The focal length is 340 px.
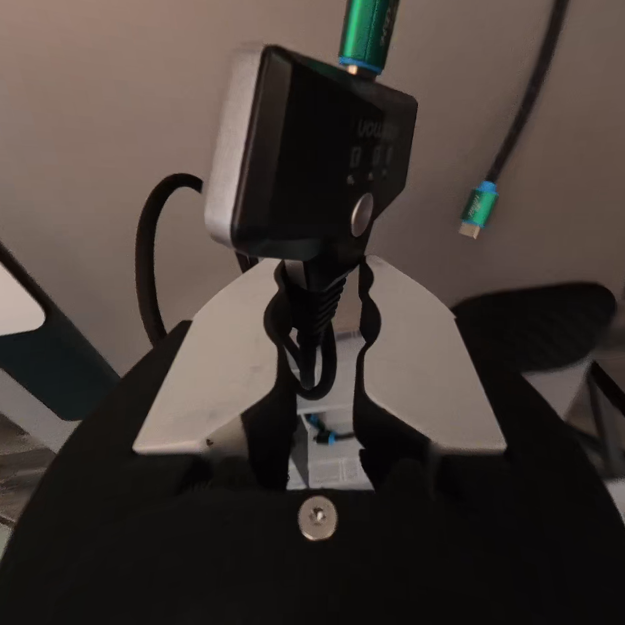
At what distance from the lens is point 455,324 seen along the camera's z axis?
0.094 meters

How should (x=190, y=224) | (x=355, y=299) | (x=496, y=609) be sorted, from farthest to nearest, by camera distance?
(x=355, y=299)
(x=190, y=224)
(x=496, y=609)

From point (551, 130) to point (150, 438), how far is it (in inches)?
12.48

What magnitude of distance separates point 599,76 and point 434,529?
31.5cm

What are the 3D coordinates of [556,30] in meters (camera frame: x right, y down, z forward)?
(0.158, -0.183, 0.195)

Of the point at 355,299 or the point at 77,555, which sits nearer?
the point at 77,555

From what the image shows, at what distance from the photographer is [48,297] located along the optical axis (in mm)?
343

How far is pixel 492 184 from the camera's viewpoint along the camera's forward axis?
0.262 meters

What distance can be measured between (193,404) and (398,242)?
0.876 feet

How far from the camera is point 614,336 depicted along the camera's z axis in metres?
1.503

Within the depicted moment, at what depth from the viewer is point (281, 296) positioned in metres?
0.104

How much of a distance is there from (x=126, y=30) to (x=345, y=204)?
0.699ft

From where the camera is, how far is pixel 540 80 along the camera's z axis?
8.42 inches

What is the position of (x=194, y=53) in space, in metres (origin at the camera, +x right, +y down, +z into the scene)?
(-0.075, -0.167, 0.206)

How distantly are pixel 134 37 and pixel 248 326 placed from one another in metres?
0.225

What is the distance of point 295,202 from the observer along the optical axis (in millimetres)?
81

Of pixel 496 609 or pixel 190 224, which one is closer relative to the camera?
pixel 496 609

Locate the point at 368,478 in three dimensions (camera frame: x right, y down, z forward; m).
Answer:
(0.073, 0.208, 0.452)

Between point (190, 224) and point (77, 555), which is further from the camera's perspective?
point (190, 224)

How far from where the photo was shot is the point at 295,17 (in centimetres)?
19.3

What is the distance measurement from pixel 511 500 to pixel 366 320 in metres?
0.056

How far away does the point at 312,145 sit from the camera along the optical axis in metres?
0.079

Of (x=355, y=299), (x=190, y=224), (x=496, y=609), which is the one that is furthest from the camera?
(x=355, y=299)
